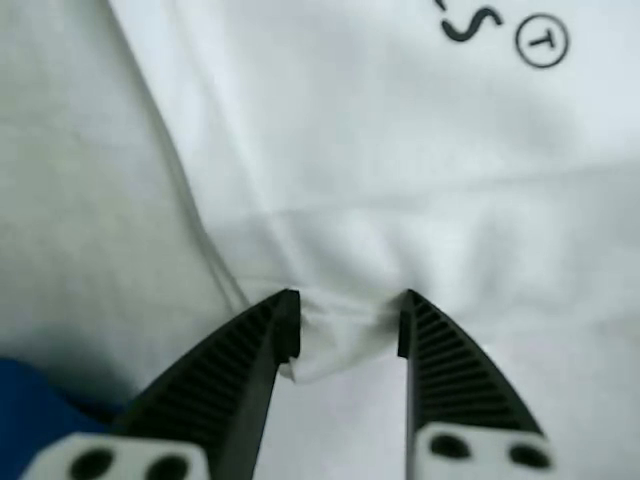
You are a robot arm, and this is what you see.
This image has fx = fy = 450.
1. Would the surface at (289, 283) be more than 90 mm from the camera in this shot?
[a] No [b] Yes
[b] Yes
2. How far back from the lens is the surface at (33, 110)?
[a] 60 mm [b] 204 mm [c] 377 mm [d] 110 mm
[d] 110 mm
3. Need depth of the surface at (632, 30) from the camera.
[a] 184 mm [b] 106 mm
[b] 106 mm
4. quick q: the surface at (411, 326) farther from cam than the surface at (510, 405)?
[a] Yes [b] No
[a] Yes
